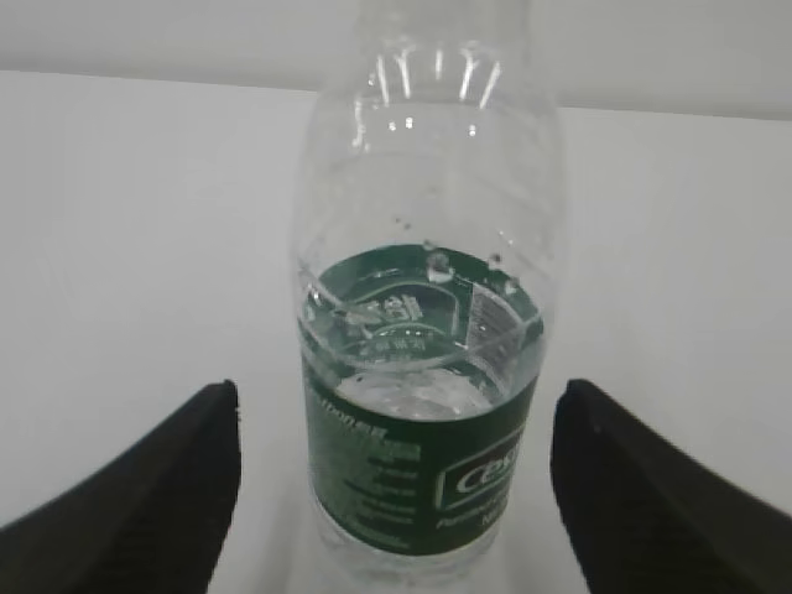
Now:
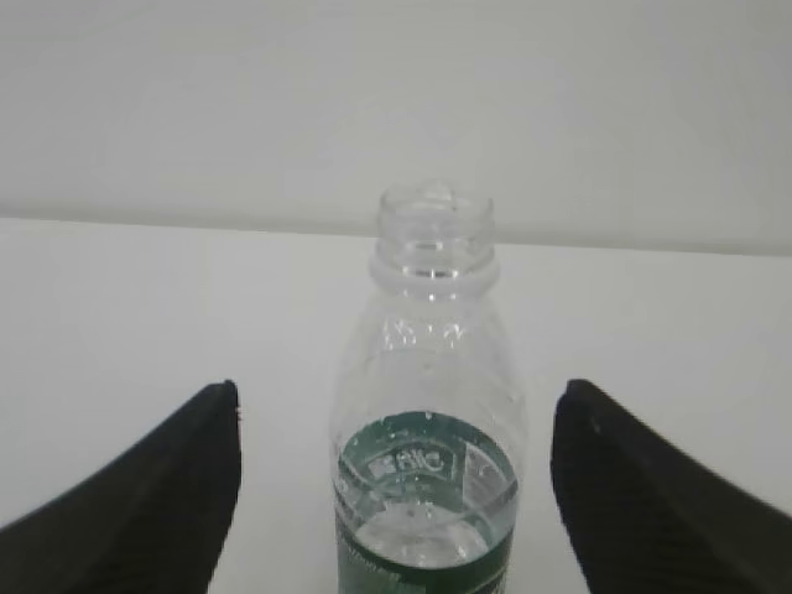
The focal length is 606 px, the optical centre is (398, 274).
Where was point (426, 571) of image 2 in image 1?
[420, 424]
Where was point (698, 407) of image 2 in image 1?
[731, 276]
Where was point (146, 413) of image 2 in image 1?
[92, 269]
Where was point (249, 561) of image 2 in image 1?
hidden
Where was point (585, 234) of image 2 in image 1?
[605, 96]
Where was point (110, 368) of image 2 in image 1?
[52, 219]
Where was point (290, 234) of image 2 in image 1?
[266, 87]
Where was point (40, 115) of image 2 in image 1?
out of view
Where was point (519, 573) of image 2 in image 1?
[523, 445]
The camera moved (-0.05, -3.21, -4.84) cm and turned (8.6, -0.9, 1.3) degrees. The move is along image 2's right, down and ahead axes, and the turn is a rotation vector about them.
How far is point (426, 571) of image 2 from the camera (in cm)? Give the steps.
Match in image 1: (420, 424)
Lens distortion: small
With the camera's turn undone = (420, 424) rotated by (-8.6, 0.9, -1.3) degrees = (436, 525)
Disparity in y = 525 − 571 = -46 px
Pixels from centre = 525 − 274 = 251 px
Depth = (focal length × move down − pixels from centre × move ahead) / disparity = (606 × (-3.21) − 251 × (-4.84)) / (-46) = (-1945.26 − (-1214.84)) / (-46) = -730.42 / (-46) = 15.9 cm
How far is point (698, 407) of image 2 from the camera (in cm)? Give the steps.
Match in image 1: (731, 276)
Lens distortion: small
With the camera's turn undone = (731, 276) rotated by (-8.6, 0.9, -1.3) degrees = (748, 360)
Disparity in x = 748 − 698 = 50 px
Pixels from centre = 748 − 398 = 350 px
Depth = (focal length × move right − pixels from centre × move ahead) / disparity = (606 × (-0.05) − 350 × (-4.84)) / 50 = (-30.3 − (-1694)) / 50 = 1663.7 / 50 = 33.3 cm
